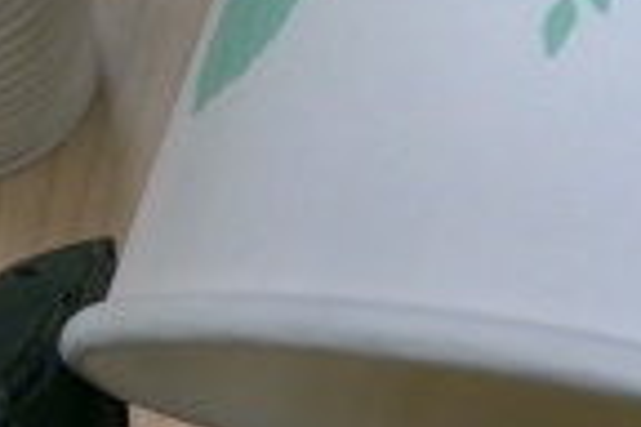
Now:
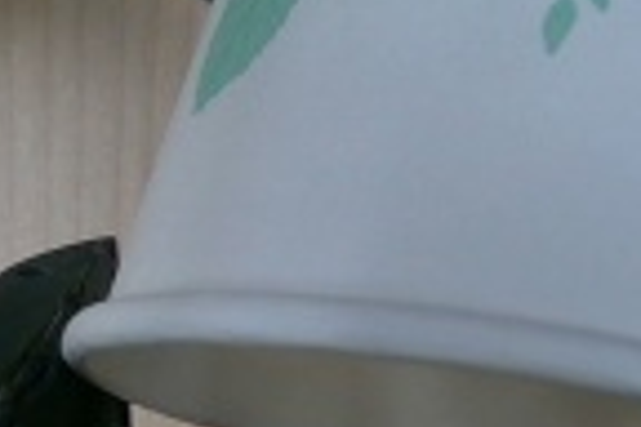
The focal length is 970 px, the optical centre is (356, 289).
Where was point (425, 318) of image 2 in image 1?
moved
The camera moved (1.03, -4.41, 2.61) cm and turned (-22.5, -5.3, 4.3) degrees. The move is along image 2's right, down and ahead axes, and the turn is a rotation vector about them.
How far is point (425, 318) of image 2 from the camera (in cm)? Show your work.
In image 1: it moved, so can't triangulate
Depth: about 5.3 cm
